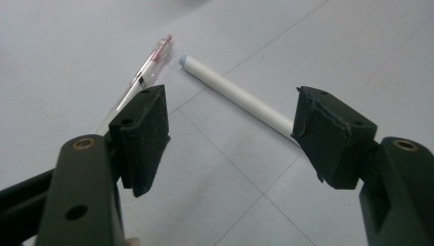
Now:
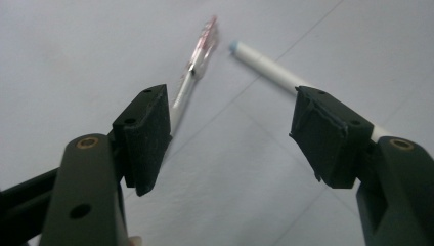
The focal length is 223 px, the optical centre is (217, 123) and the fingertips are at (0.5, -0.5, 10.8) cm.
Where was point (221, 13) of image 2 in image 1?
[177, 35]
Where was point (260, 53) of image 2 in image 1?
[206, 66]
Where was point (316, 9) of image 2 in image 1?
[263, 36]
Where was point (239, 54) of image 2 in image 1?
[186, 66]
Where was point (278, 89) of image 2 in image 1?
[223, 100]
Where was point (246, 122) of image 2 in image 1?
[188, 129]
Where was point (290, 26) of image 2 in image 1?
[238, 48]
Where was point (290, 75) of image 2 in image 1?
[235, 87]
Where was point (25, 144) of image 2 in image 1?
out of view
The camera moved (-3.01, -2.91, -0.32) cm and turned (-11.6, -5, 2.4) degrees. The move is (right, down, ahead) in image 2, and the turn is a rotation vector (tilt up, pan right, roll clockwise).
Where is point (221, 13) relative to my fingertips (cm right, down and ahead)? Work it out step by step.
Same point in image 1: (177, 35)
Lens distortion: small
With the camera's turn undone = (177, 35) rotated by (11.6, 5, -2.4) degrees = (189, -19)
Parallax in x = 189 - 221 = -32 px
Pixels from centre = 189 - 217 = -28 px
Depth = (focal length * move right - pixels from centre * move ahead) / parallax = (223 * (-3.01) - (-28) * (-0.32)) / (-32) = (-671.23 - 8.96) / (-32) = -680.19 / (-32) = 21.3 cm
Right of the camera = (x - centre x) * depth / focal length = (221 - 217) * 21.3 / 223 = 0.4 cm
Down from the camera = (y - centre y) * depth / focal length = (13 - 123) * 21.3 / 223 = -10.5 cm
Offset = (right, down, depth) - fingertips = (0.4, -10.5, 21.3) - (0.5, -0.5, 10.8) = (-0.1, -10.0, 10.5) cm
Would closing now pinch that exact spot? no
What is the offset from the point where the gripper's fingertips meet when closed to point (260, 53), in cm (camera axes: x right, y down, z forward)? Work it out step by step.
Same point in image 1: (206, 66)
Lens distortion: small
With the camera's turn undone = (206, 66) rotated by (11.6, 5, -2.4) degrees = (222, 15)
Parallax in x = 222 - 260 = -38 px
Pixels from centre = 222 - 217 = 5 px
Depth = (focal length * move right - pixels from centre * move ahead) / parallax = (223 * (-3.01) - 5 * (-0.32)) / (-38) = (-671.23 - (-1.6)) / (-38) = -669.63 / (-38) = 17.6 cm
Right of the camera = (x - centre x) * depth / focal length = (260 - 217) * 17.6 / 223 = 3.4 cm
Down from the camera = (y - centre y) * depth / focal length = (53 - 123) * 17.6 / 223 = -5.5 cm
Offset = (right, down, depth) - fingertips = (3.4, -5.5, 17.6) - (0.5, -0.5, 10.8) = (2.9, -5.0, 6.8) cm
Would closing now pinch that exact spot? no
